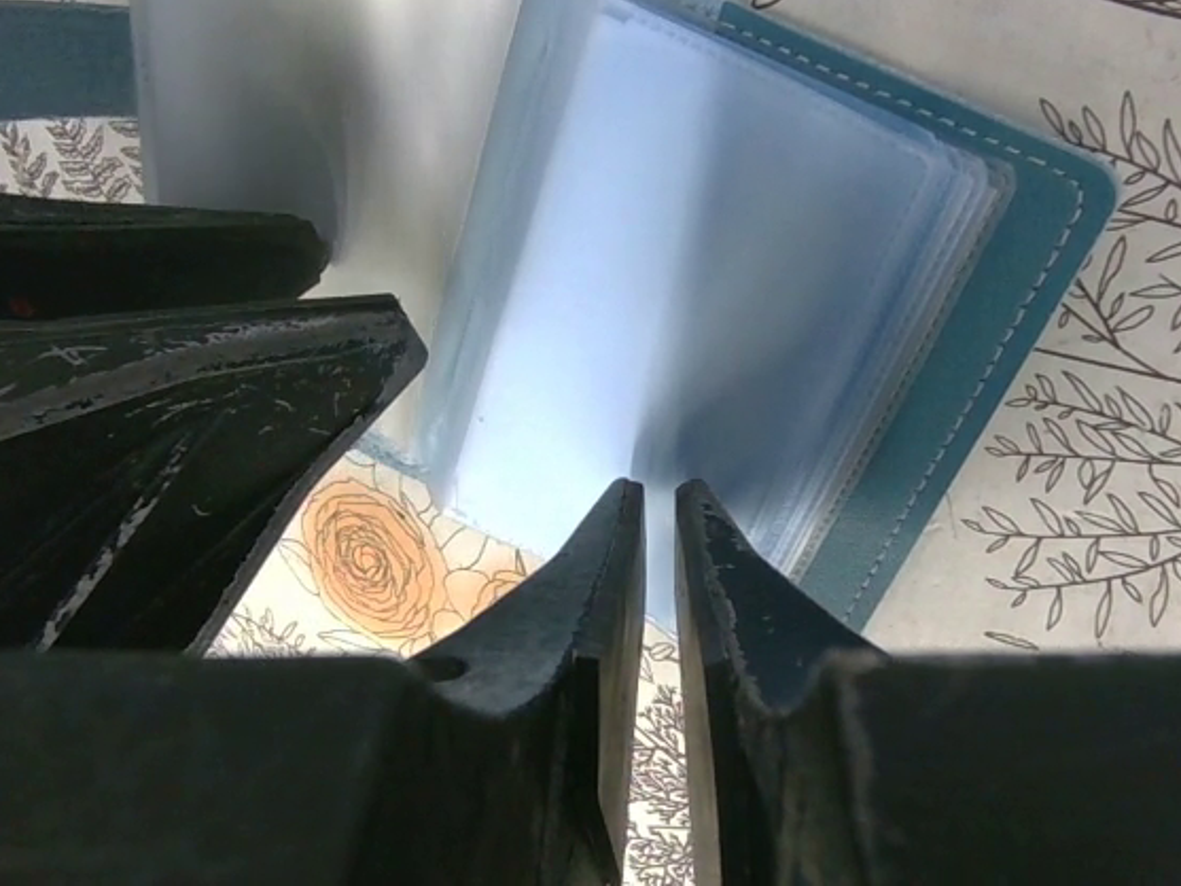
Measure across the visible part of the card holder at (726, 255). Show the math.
Actual size ≈ 16.1 cm
Opposite edges: (34, 7), (979, 432)
Size in the image = √((979 - 34)² + (432 - 7)²) = 1036 px
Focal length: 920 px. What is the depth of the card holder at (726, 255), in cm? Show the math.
Depth = focal length × actual size / size in the image = 920 × 16.1 / 1036 = 14.3 cm
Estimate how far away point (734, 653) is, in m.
0.079
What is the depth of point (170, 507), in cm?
12.6
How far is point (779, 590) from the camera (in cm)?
9.7
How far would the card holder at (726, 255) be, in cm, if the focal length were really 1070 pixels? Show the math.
Depth = focal length × actual size / size in the image = 1070 × 16.1 / 1036 = 16.6 cm
